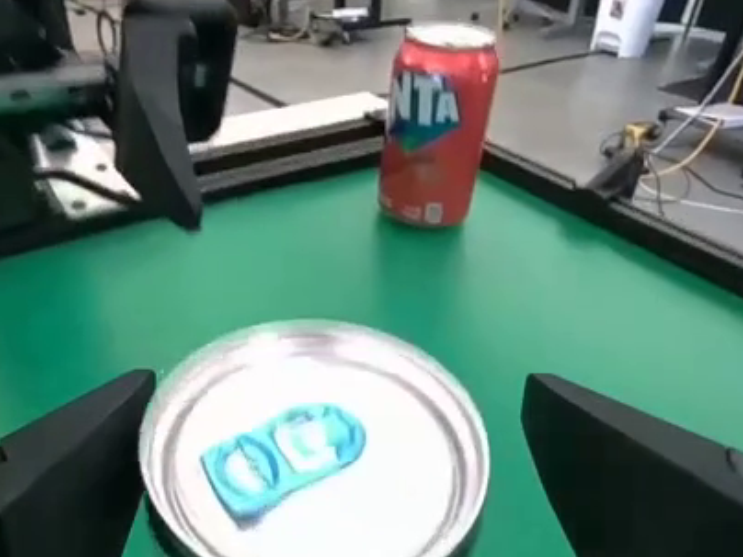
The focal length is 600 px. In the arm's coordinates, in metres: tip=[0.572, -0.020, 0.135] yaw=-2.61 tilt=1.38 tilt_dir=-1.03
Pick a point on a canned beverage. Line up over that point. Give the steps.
Canned beverage: pixel (315, 449)
Where the gripper would land: (347, 395)
Error right in the picture ~ -0.007 m
Error up in the picture ~ -0.021 m
Picture right, in the arm's axes = (cos(yaw), sin(yaw)) = (cos(-2.61), sin(-2.61)) = (-0.862, -0.507)
Picture up, in the arm's axes = (-sin(yaw), cos(yaw)) = (0.507, -0.862)
Move = error right * picture right + error up * picture up = -0.007 * (-0.862, -0.507) + (-0.021) * (0.507, -0.862) = (-0.005, 0.022) m
New position = tip + move = (0.572, -0.020) + (-0.005, 0.022) = (0.567, 0.002) m
Length of the move = sqrt((-0.005)**2 + 0.022**2) = 0.023 m
Already lined up (within 0.02 m)? 0.023 >= 0.02, so no
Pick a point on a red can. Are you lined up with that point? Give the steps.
Red can: pixel (447, 59)
Where the gripper would land: (347, 395)
Error right in the picture ~ 0.082 m
Error up in the picture ~ 0.291 m
Picture right, in the arm's axes = (cos(yaw), sin(yaw)) = (cos(-2.61), sin(-2.61)) = (-0.862, -0.507)
Picture up, in the arm's axes = (-sin(yaw), cos(yaw)) = (0.507, -0.862)
Move = error right * picture right + error up * picture up = 0.082 * (-0.862, -0.507) + 0.291 * (0.507, -0.862) = (0.077, -0.292) m
New position = tip + move = (0.572, -0.020) + (0.077, -0.292) = (0.649, -0.312) m
Length of the move = sqrt(0.077**2 + (-0.292)**2) = 0.302 m
Lined up (within 0.02 m)? 0.302 >= 0.02, so no
